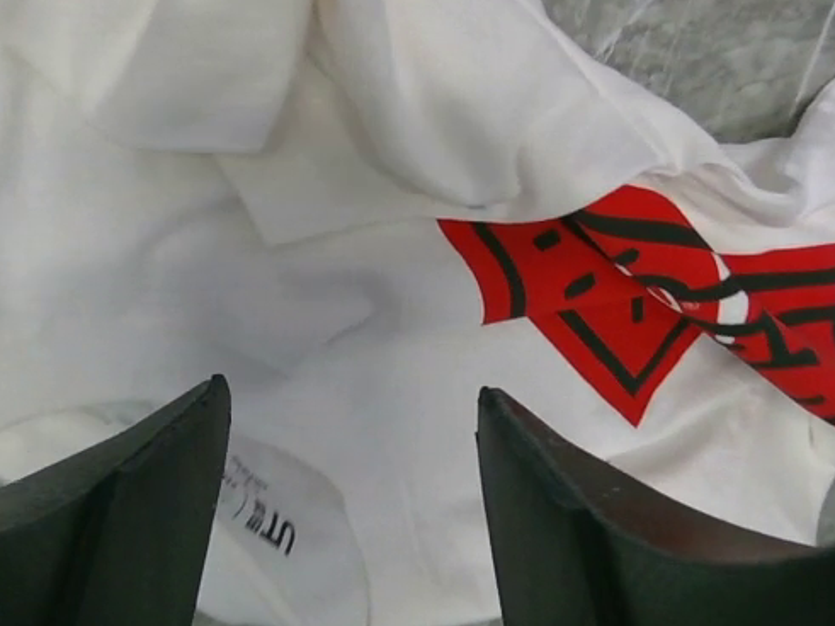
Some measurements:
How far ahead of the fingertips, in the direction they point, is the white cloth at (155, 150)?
I'd say 7.6 centimeters.
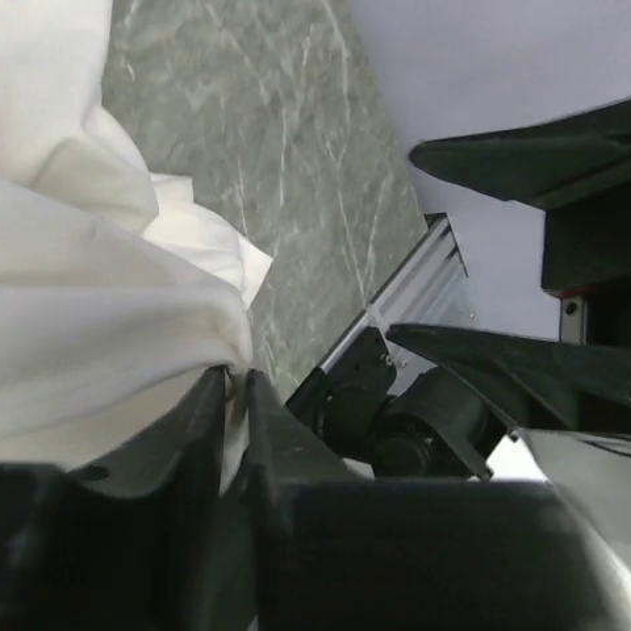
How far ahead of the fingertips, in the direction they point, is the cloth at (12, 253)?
I'd say 6.1 centimeters.
